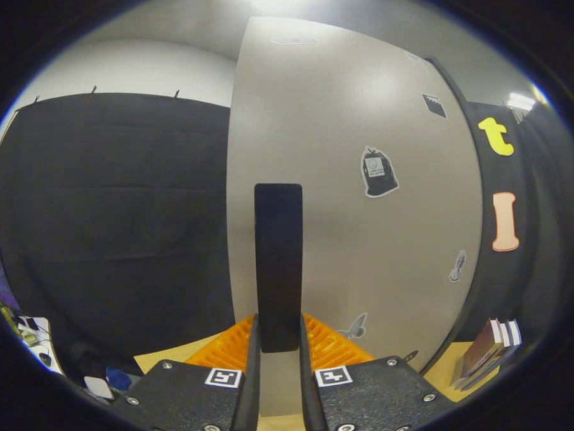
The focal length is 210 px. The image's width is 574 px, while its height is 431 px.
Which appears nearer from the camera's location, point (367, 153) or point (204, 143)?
point (367, 153)

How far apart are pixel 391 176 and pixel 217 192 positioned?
1095mm

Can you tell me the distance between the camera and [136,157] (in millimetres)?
804

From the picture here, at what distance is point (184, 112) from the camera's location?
0.968 meters

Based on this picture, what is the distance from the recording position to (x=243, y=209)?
5.64 inches

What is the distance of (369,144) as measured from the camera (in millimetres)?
166

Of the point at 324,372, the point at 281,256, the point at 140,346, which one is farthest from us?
the point at 140,346

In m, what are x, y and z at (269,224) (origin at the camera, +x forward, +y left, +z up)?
(0.123, 0.011, -0.006)

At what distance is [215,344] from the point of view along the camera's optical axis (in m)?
0.089

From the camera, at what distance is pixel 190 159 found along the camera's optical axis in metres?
1.017

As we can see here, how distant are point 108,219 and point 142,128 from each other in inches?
22.22

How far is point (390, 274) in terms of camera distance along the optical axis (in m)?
0.168

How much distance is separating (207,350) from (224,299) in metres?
1.187

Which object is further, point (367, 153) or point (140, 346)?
point (140, 346)

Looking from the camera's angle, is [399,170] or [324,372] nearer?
[324,372]

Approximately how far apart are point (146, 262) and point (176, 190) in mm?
447

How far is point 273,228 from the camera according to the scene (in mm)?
124

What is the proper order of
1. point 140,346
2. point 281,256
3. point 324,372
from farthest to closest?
point 140,346 → point 281,256 → point 324,372

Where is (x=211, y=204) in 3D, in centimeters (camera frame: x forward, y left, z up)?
(111.3, 42.2, 7.3)

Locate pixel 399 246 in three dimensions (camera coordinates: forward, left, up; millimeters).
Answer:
(169, -103, -31)

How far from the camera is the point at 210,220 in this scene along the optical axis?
1105 millimetres

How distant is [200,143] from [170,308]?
1067 mm
